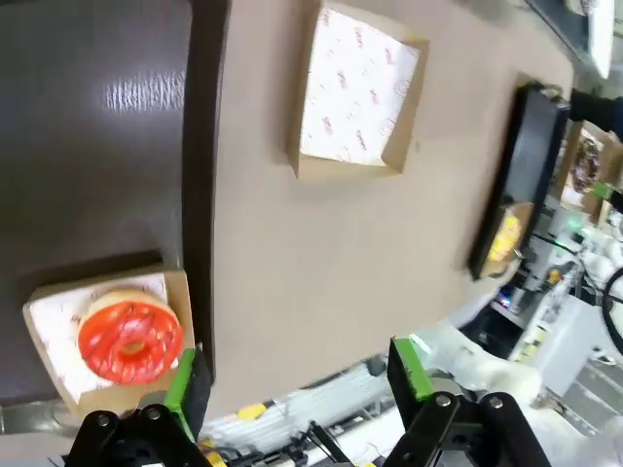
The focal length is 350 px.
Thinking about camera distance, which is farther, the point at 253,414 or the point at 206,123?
the point at 253,414

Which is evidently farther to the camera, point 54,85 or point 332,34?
point 332,34

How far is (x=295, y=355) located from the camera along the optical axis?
44.1 centimetres

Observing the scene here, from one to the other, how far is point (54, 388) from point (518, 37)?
744mm

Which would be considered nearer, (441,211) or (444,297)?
(441,211)

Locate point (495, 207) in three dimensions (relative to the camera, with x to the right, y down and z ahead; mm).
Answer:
(311, -51, 537)

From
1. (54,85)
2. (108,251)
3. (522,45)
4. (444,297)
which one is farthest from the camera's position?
(444,297)

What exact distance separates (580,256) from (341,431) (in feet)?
6.715

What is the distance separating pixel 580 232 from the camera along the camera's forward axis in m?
1.932

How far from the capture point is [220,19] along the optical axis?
0.188m

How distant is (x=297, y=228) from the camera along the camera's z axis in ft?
1.120

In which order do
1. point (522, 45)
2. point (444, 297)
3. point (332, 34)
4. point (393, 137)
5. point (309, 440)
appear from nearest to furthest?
point (332, 34) < point (393, 137) < point (522, 45) < point (444, 297) < point (309, 440)

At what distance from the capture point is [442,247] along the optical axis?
1.737 feet

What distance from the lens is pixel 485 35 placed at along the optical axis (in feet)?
1.206

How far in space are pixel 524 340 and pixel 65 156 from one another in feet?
8.973

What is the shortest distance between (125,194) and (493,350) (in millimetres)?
2973

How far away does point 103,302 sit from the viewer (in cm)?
22.7

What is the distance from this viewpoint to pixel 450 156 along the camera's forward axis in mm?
433

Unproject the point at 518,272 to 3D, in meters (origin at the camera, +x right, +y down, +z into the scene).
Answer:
(1.382, 0.233, 2.067)

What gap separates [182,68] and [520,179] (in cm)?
62.9

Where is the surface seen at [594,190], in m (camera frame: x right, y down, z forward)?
(0.471, -0.080, 0.448)

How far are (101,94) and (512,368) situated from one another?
3.172 feet

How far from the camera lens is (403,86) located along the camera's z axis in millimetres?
316
